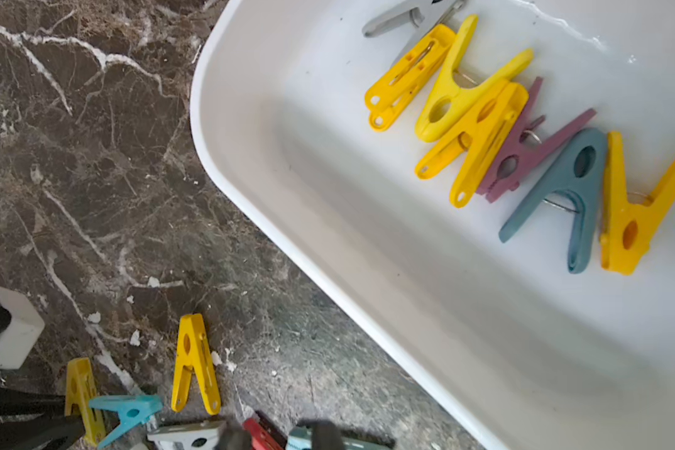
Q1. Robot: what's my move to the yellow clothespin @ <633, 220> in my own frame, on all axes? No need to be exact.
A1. 146 mm to the right / 5 mm up / 92 mm forward

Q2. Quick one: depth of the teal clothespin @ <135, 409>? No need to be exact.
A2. 277 mm

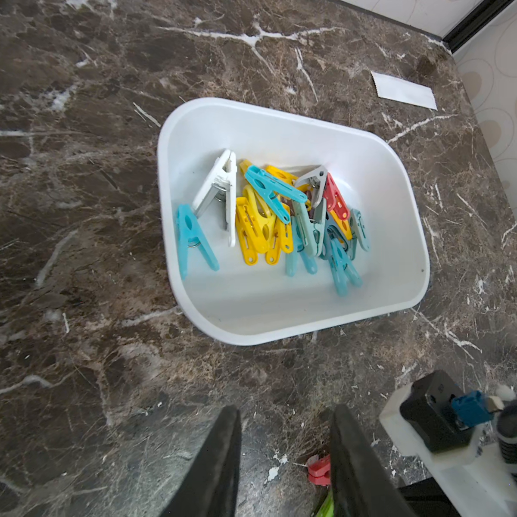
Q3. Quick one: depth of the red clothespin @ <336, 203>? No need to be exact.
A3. 311 mm

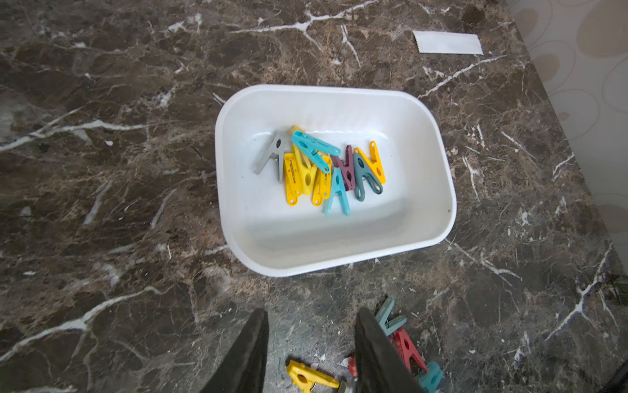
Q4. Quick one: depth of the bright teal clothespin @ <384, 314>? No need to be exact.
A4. 250 mm

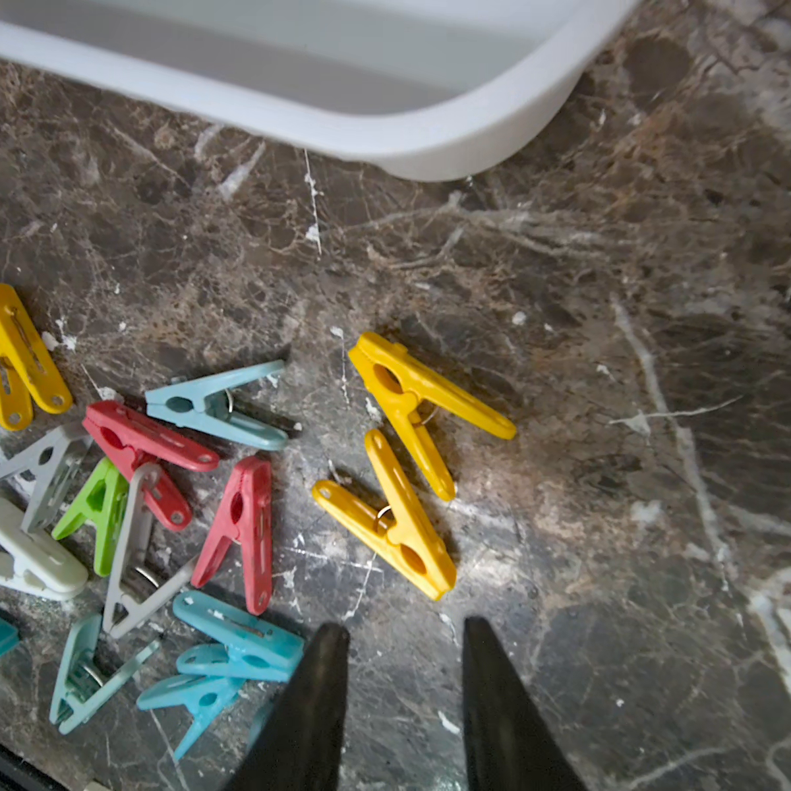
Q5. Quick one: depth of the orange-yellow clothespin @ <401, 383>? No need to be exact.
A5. 139 mm

